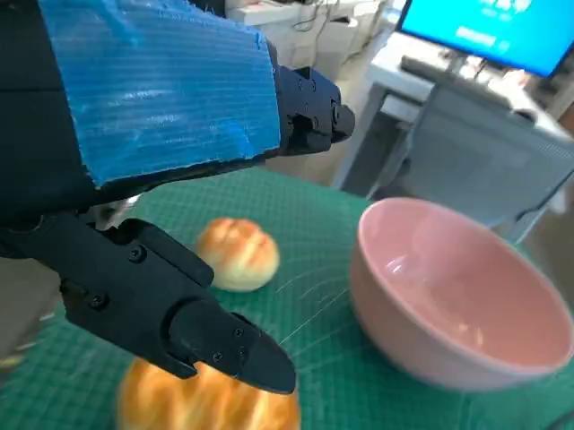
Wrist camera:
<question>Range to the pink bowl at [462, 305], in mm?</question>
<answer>371mm</answer>
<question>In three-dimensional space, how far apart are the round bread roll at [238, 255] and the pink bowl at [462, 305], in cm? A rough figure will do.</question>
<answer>24cm</answer>
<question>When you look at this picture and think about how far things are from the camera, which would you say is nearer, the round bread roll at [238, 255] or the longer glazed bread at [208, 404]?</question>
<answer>the longer glazed bread</answer>
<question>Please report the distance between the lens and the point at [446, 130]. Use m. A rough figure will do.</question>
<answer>0.96m</answer>
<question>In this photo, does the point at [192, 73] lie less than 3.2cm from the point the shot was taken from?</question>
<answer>no</answer>
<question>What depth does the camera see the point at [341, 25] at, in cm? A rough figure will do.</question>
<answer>237cm</answer>
